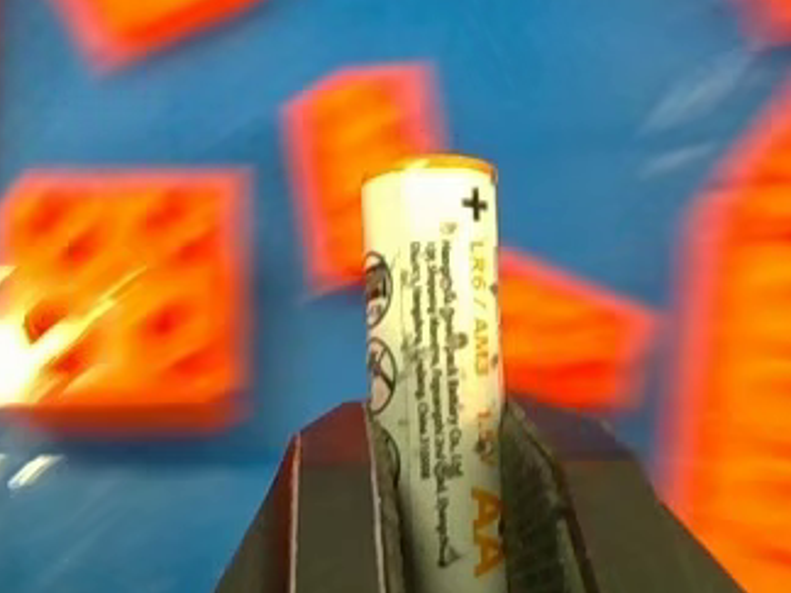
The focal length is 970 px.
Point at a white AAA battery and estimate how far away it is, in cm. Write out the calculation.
Location: (435, 389)
Opposite edges: (369, 404), (503, 399)
Span in the image = sqrt((503 - 369)^2 + (404 - 399)^2) = 134 px
Actual span: about 1.3 cm
Depth = focal length * actual span / span in the image = 970 * 1.3 / 134 = 9.4 cm
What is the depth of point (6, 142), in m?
0.155
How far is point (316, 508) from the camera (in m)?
0.076
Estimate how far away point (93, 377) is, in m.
0.132
